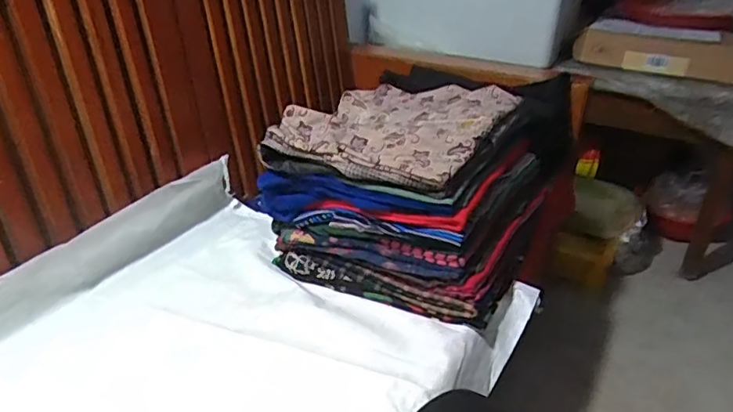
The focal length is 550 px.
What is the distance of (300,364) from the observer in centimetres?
64.2

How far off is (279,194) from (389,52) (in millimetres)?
649

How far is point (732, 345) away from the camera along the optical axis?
1208 millimetres

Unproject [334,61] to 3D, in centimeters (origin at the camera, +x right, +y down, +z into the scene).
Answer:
(-7.0, -31.1, 119.0)

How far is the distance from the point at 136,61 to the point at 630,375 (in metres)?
1.077

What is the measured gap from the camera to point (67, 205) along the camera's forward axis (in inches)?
28.49

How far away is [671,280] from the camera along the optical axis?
1.407m

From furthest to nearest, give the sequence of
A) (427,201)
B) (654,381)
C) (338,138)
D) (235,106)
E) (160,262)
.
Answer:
(654,381) > (235,106) > (160,262) > (338,138) > (427,201)

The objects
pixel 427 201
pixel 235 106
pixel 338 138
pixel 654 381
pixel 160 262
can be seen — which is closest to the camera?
pixel 427 201

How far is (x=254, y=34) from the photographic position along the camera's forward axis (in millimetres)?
1003

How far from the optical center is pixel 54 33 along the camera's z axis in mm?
683

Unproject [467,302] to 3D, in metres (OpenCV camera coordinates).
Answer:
(0.125, 0.119, 0.681)

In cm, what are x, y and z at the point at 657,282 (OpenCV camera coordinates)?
(72.9, 19.1, 138.6)

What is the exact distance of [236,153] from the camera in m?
0.975

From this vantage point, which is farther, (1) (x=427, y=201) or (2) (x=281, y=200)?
(2) (x=281, y=200)

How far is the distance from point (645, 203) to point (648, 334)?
41.3 cm

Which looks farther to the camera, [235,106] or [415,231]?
[235,106]

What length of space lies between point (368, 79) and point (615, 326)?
75.9cm

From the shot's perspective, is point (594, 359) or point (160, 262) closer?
point (160, 262)

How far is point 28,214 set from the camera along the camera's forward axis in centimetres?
68.1

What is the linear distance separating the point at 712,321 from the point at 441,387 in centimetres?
97.6

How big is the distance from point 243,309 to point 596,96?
96.9cm

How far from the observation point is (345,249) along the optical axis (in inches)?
29.55
